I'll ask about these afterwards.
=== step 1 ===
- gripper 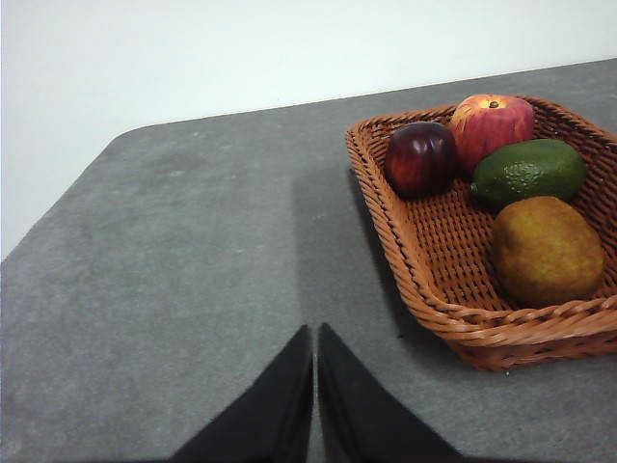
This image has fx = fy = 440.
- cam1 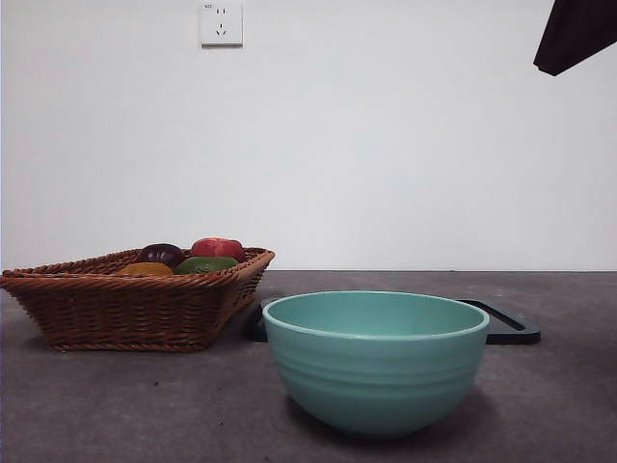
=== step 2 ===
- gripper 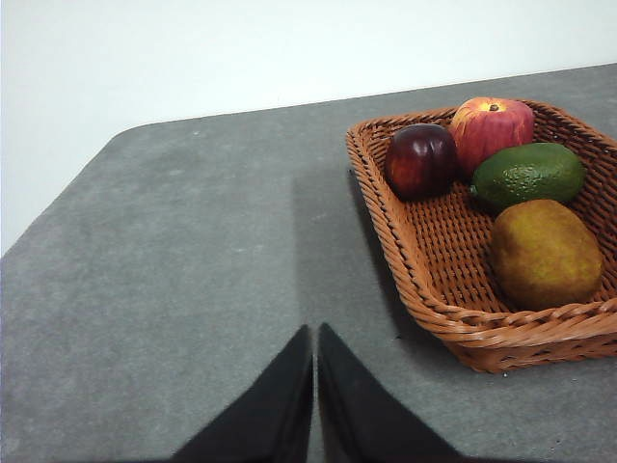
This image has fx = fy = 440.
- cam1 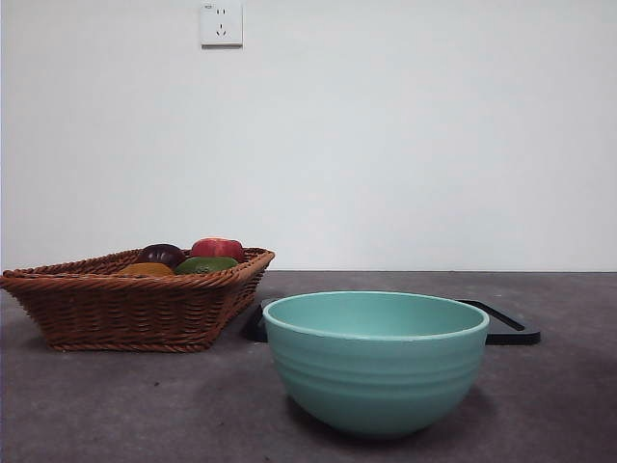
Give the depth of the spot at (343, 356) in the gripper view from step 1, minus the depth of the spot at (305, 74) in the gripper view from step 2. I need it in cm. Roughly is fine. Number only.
-58

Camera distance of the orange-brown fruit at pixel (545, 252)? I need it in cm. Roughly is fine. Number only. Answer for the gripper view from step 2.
24

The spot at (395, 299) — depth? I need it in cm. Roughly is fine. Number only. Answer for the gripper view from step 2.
30

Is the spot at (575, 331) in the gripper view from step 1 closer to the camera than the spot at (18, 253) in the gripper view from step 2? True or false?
true

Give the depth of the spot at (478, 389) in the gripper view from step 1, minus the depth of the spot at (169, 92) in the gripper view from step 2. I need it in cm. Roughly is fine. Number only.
-45

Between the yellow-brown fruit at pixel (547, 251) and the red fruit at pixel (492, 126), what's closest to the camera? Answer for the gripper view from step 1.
yellow-brown fruit

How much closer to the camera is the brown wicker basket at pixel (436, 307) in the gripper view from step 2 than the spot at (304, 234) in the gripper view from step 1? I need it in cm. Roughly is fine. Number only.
18

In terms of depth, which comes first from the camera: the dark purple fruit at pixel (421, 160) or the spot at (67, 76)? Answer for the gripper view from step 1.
dark purple fruit at pixel (421, 160)

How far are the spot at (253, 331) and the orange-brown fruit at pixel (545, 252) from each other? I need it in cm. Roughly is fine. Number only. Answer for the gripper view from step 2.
18

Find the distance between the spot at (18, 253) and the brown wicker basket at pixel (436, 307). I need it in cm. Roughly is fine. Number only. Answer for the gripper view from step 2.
39

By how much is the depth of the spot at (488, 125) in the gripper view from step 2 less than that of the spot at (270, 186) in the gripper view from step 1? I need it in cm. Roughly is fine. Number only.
11

